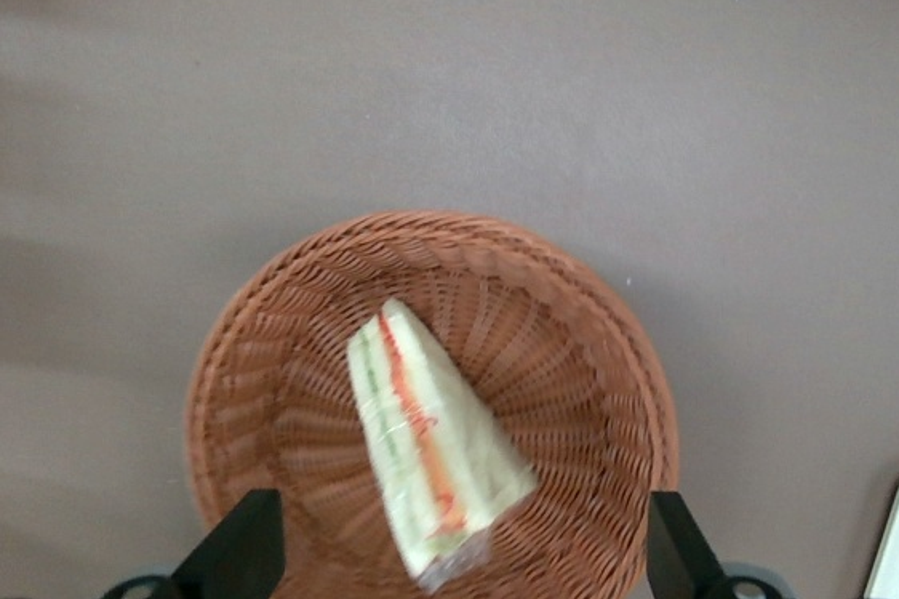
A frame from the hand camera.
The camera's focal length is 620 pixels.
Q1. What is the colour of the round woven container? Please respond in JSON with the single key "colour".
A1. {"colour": "brown"}

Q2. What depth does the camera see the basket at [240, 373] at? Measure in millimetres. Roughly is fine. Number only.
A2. 379

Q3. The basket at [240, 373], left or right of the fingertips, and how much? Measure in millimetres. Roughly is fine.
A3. left: 155

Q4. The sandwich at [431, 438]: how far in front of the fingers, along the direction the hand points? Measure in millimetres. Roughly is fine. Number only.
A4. 149

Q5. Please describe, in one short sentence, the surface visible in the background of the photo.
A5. The surface is plain, smooth and grey.

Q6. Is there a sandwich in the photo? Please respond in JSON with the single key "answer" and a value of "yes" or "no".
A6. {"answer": "yes"}

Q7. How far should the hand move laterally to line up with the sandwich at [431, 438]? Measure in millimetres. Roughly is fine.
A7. left: 31

